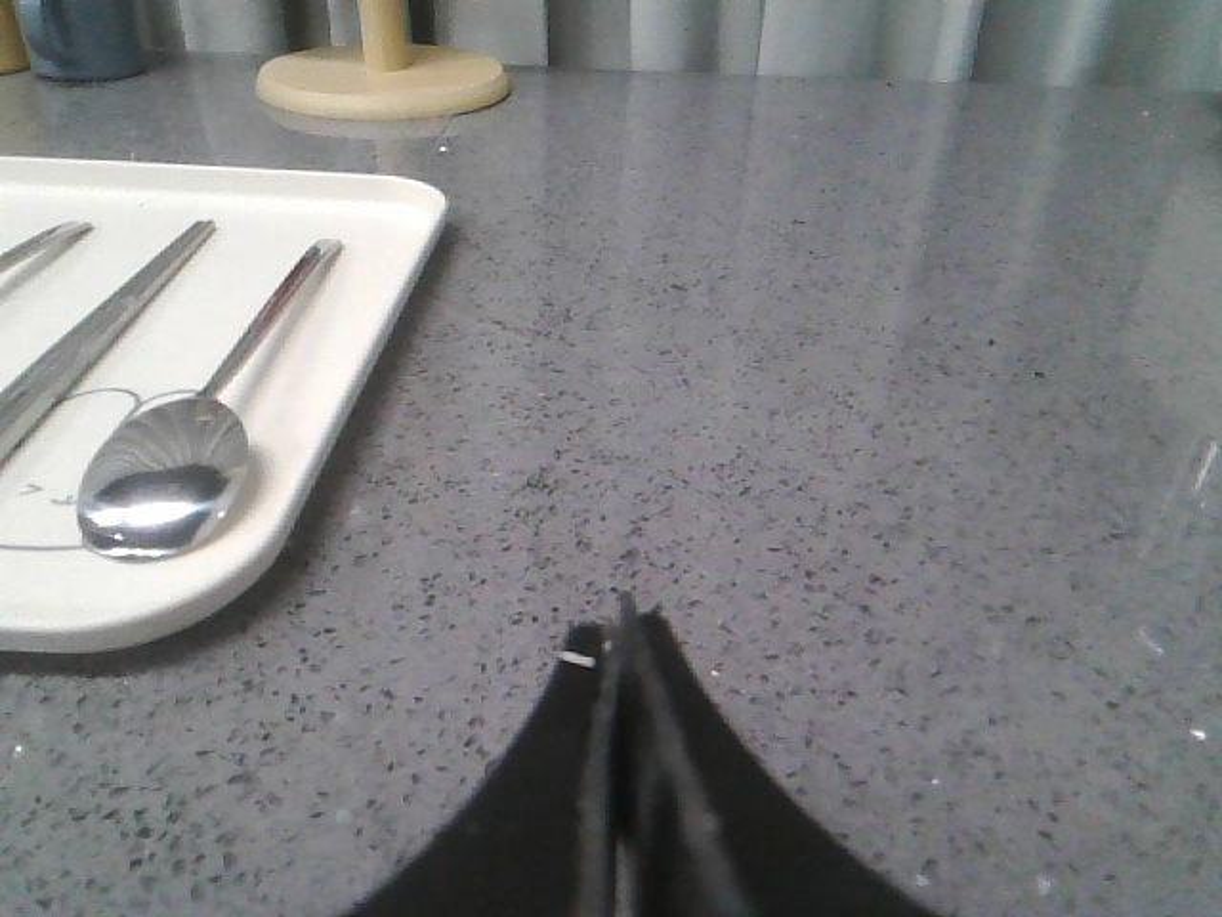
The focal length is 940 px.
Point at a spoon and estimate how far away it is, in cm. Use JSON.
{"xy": [163, 482], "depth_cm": 22.2}
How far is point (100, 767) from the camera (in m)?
0.170
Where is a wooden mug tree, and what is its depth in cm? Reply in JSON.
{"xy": [388, 77], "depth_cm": 55.8}
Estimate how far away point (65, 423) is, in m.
0.260
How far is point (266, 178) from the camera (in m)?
0.398
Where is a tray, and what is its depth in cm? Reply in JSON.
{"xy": [69, 600], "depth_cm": 20.3}
